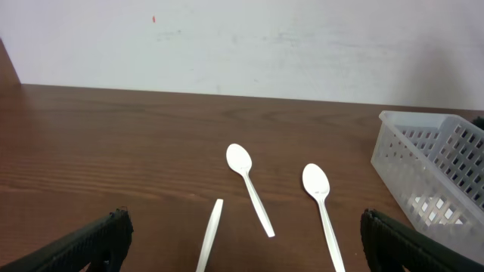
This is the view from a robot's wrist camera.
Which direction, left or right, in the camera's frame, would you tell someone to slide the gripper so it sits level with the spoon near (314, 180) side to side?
Right.
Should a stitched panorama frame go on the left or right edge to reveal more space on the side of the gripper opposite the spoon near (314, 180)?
Left.
